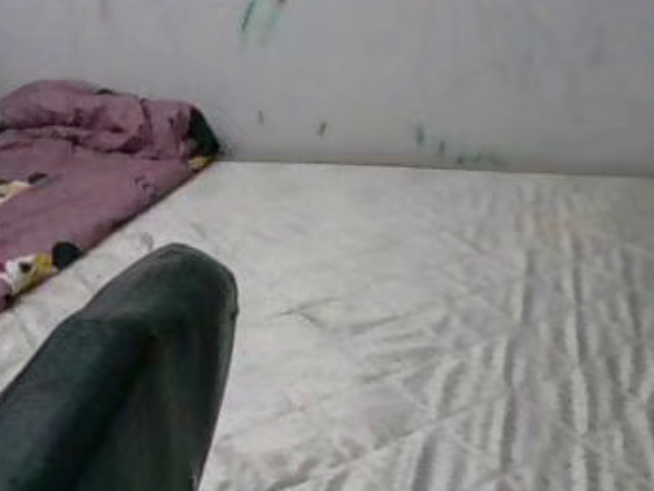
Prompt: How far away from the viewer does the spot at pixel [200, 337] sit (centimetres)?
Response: 9.0 centimetres

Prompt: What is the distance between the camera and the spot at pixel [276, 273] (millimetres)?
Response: 1077 millimetres

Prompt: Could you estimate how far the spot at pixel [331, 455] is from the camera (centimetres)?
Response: 72.8 centimetres

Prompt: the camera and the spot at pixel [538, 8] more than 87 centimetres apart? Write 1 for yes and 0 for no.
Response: 1

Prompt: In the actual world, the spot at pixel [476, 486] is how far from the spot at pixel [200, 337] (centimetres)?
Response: 63.2 centimetres

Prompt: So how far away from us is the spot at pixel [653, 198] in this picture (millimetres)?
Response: 1209 millimetres

